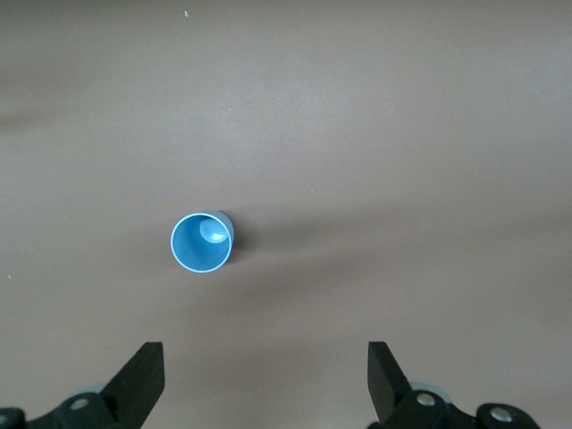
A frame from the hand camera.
- How far off is point 300,139 from whoever took this picture? Use a full sentence.
- Seen from the camera, point 300,139 lies at a depth of 524 millimetres.
- How far off is point 485,391 from whoever took this picture? Use a full sentence.
- Seen from the camera, point 485,391 lies at a depth of 622 millimetres.
- How far off is point 166,242 from whoever took this picture? Use a full sentence.
- Seen from the camera, point 166,242 lies at a depth of 547 millimetres.
- How far off is point 525,115 from whoever took this picture? Use a full sentence.
- Seen from the camera, point 525,115 lies at a depth of 531 millimetres.
- How far off is point 256,328 from whoever took this picture? Use a full sentence.
- Seen from the camera, point 256,328 lies at a depth of 581 millimetres.
- How far off is point 139,245 from whoever took this picture? Use a full sentence.
- Seen from the camera, point 139,245 lies at a depth of 546 millimetres.
- Please report the distance between the lens and point 119,248. Use a full sentence.
- Looking through the camera, point 119,248 is about 545 millimetres away.
